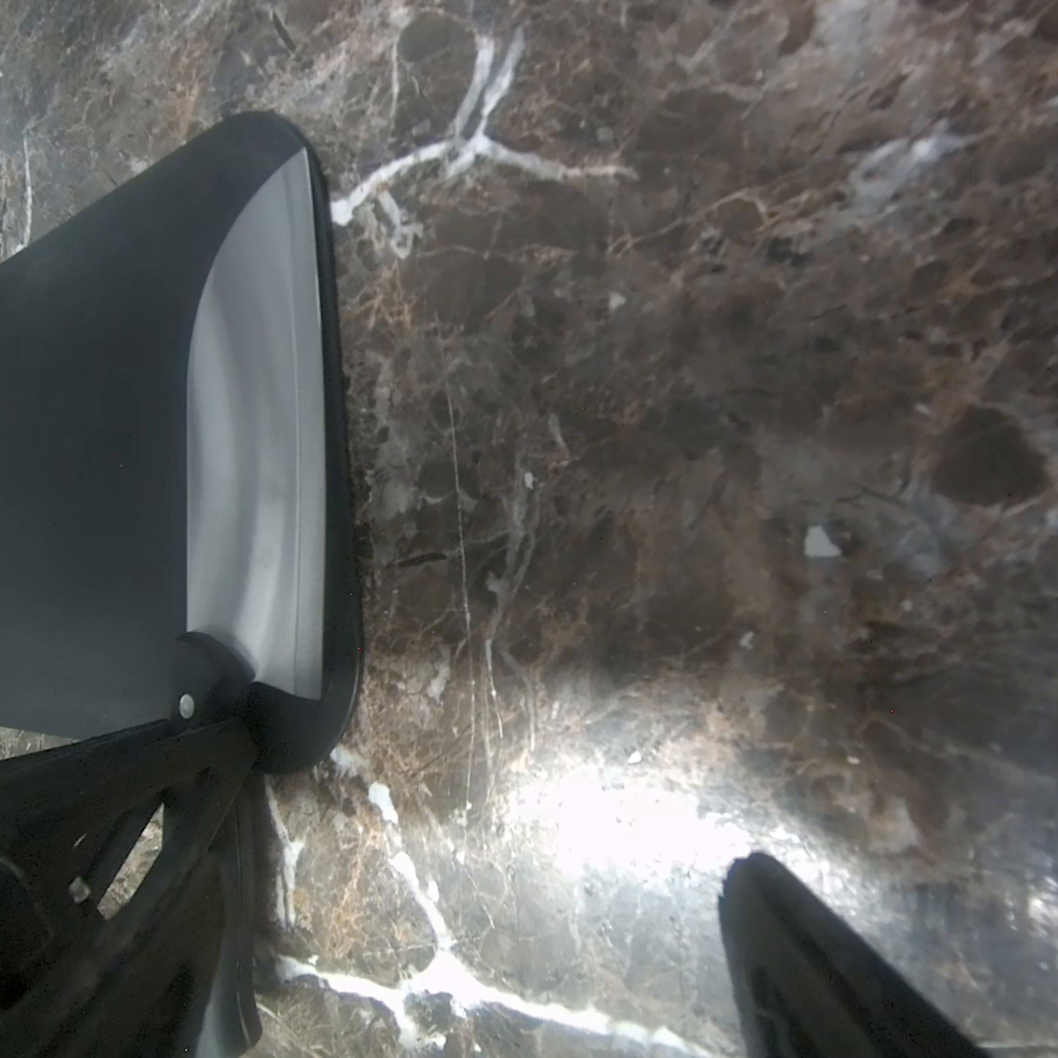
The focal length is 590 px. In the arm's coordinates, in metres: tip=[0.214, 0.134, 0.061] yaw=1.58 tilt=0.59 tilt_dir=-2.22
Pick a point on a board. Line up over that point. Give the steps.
Board: pixel (65, 459)
Where the gripper would land: (576, 735)
Error right in the picture: about -0.201 m
Error up in the picture: about 0.062 m
Picture right, in the arm's axes = (cos(yaw), sin(yaw)) = (cos(1.58), sin(1.58)) = (-0.009, 1.000)
Picture up, in the arm's axes = (-sin(yaw), cos(yaw)) = (-1.000, -0.009)
Move = error right * picture right + error up * picture up = -0.201 * (-0.009, 1.000) + 0.062 * (-1.000, -0.009) = (-0.060, -0.202) m
Target = tip + move = (0.214, 0.134) + (-0.060, -0.202) = (0.154, -0.068) m
Length of the move = sqrt((-0.060)^2 + (-0.202)^2) = 0.211 m
Lined up before the move (within 0.02 m)? 0.211 >= 0.02, so no
